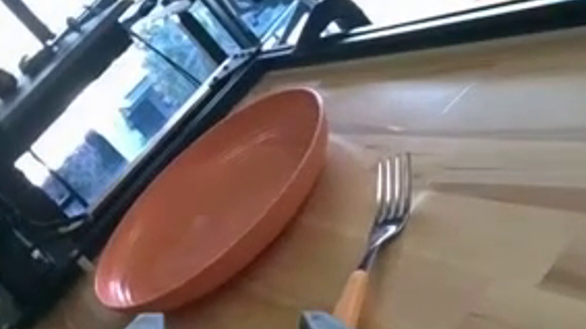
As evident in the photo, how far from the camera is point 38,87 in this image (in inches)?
44.30

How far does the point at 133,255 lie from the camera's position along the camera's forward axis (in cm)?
61.3

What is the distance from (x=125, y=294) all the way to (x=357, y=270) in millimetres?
253

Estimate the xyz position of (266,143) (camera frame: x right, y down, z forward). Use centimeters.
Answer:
(-2.8, -1.9, 63.8)

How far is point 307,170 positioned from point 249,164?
0.486 ft

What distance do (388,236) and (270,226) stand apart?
0.330 feet

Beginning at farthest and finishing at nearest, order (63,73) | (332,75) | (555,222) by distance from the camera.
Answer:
(63,73) > (332,75) > (555,222)

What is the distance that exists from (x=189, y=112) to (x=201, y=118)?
0.146ft

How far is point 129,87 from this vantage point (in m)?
3.26

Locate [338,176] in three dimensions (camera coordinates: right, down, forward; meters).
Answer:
(0.031, 0.010, 0.507)

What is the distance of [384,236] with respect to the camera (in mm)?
408

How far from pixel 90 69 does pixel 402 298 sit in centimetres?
93.2

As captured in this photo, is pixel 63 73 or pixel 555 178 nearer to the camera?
pixel 555 178

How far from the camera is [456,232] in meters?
0.38

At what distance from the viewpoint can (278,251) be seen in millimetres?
478

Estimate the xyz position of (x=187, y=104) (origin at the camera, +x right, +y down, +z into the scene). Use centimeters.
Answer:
(-14.1, -7.9, 88.6)

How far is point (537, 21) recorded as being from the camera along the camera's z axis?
1.587ft

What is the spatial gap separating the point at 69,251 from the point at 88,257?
30mm

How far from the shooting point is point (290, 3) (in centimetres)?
362.1

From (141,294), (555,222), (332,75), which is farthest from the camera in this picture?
(332,75)

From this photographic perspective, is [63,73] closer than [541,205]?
No

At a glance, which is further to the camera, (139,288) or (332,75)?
(332,75)

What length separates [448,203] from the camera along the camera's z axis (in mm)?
401
